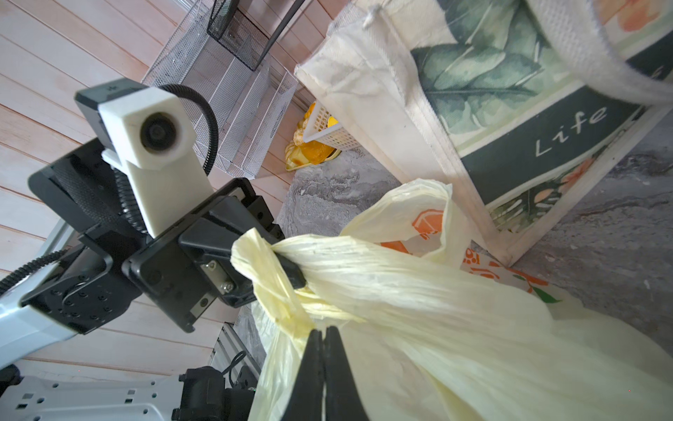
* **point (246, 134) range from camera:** 686 millimetres
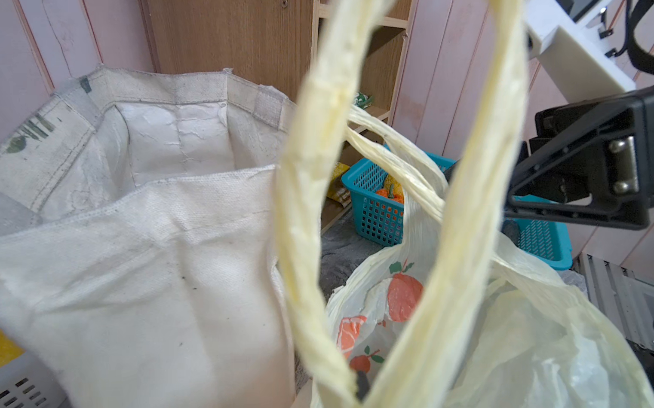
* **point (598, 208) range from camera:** 151 millimetres
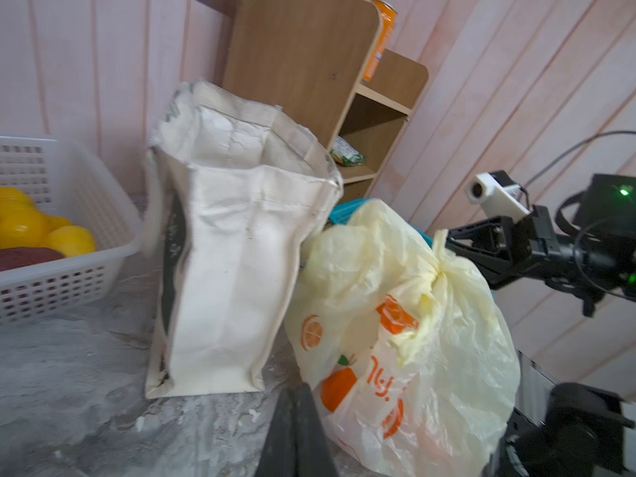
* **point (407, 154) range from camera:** 744 millimetres
